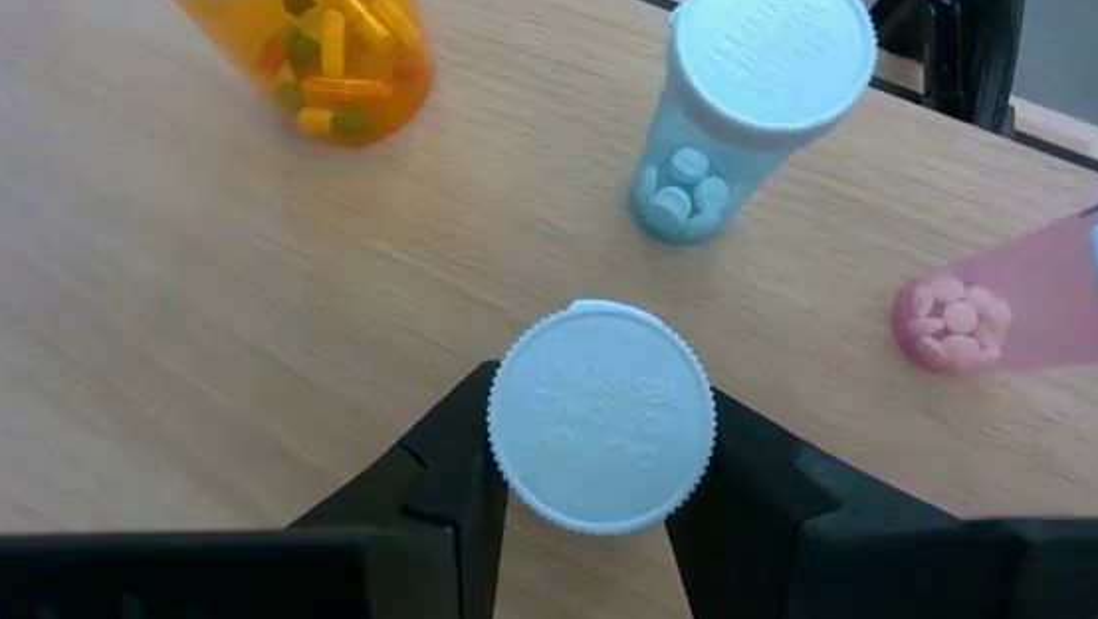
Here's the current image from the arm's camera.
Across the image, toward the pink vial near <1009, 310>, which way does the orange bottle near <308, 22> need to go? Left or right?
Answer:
right
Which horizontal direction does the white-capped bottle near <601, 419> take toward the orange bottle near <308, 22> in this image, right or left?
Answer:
left
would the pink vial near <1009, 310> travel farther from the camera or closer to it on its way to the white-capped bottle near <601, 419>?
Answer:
closer
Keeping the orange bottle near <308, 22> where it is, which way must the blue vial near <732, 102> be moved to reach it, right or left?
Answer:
left
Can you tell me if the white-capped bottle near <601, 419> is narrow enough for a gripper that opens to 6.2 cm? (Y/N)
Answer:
Y
